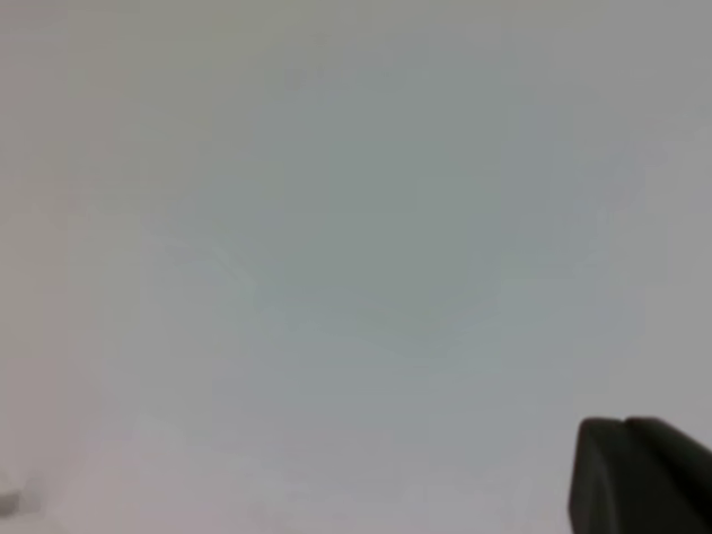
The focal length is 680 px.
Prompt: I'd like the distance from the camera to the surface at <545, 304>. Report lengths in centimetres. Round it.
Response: 46 centimetres.

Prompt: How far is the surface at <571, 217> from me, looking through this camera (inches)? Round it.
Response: 18 inches.

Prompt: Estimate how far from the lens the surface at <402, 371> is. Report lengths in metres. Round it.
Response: 0.51 metres.

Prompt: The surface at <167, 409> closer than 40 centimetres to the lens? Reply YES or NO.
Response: NO.

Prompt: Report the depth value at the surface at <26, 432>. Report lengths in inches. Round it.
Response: 28 inches.

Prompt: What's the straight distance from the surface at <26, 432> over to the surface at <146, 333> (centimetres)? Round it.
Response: 20 centimetres.

